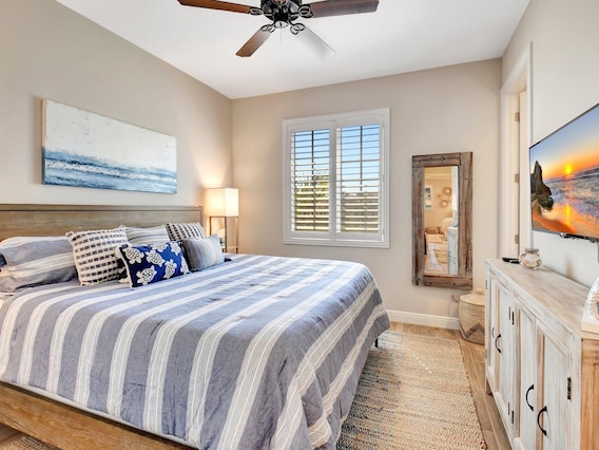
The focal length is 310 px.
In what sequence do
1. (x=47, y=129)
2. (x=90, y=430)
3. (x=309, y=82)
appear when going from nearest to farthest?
(x=90, y=430) < (x=47, y=129) < (x=309, y=82)

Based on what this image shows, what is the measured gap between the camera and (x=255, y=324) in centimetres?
136

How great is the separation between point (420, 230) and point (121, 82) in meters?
3.29

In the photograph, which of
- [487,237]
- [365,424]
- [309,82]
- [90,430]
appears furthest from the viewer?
[309,82]

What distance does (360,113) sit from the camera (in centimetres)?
368

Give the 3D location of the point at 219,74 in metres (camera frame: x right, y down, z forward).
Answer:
(-0.90, -1.72, 3.62)

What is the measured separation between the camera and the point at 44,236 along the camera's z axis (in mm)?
2295

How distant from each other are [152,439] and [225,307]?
610mm

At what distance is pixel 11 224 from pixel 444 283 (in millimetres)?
3737

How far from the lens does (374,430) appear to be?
1.81 meters

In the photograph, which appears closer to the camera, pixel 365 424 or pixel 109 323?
pixel 109 323

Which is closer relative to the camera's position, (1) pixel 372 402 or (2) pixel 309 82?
(1) pixel 372 402

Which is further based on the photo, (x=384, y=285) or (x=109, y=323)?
(x=384, y=285)

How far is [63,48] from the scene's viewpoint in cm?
246

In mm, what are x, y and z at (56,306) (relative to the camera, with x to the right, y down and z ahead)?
(-1259, 425, 1681)

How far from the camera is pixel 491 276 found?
1997 millimetres

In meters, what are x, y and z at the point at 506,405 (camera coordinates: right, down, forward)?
(1.09, 0.94, 1.60)

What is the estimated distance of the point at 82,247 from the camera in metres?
2.12

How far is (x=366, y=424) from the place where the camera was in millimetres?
1865

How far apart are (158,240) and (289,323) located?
5.98ft

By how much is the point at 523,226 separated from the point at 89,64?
13.1 feet

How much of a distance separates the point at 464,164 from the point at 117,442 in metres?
3.53

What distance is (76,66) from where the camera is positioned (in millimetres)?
2542
